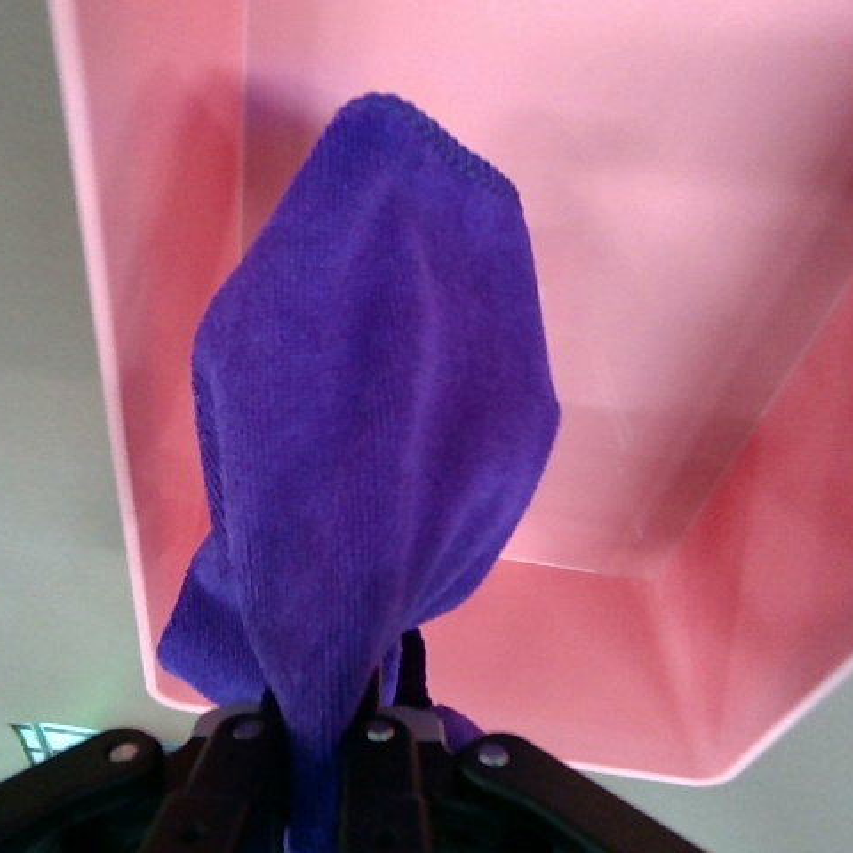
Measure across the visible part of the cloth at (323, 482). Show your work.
Actual size ~ 14.9 cm
Endpoints: (205, 693), (499, 173)
Size in the image = sqrt((499 - 205)**2 + (693 - 173)**2) = 597 px
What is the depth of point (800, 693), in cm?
23.1
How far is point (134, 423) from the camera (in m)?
0.194
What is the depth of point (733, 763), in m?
0.263
